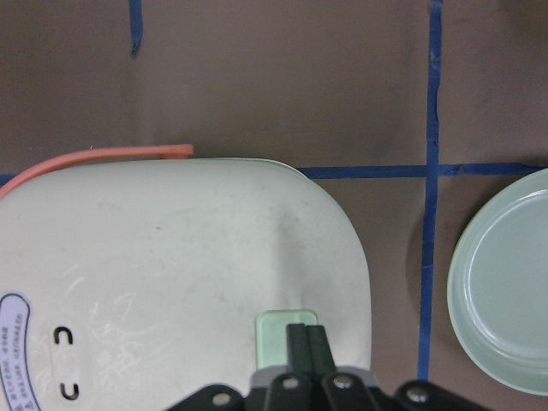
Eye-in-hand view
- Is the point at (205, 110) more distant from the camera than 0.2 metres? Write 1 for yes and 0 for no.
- 1
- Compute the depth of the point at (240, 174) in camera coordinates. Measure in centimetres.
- That's 16.8 centimetres.
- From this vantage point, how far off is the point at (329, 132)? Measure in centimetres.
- That's 33.3 centimetres.
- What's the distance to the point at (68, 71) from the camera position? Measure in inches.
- Around 13.0 inches.
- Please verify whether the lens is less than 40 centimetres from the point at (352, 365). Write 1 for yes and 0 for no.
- 1
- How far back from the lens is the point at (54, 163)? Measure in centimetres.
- It's roughly 19.1 centimetres from the lens.
